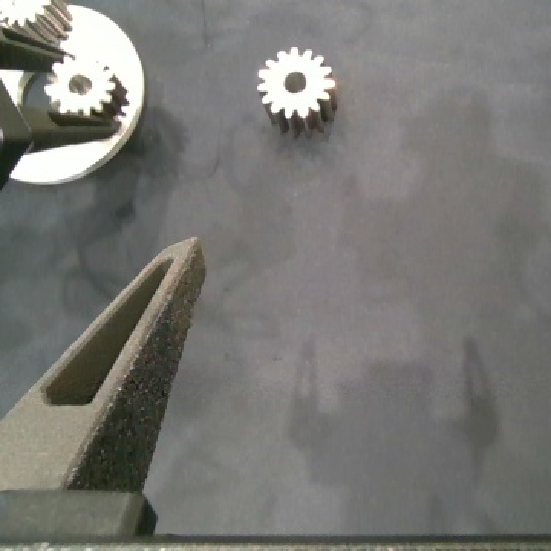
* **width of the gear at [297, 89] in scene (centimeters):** 4.9
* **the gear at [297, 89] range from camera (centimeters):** 33.5
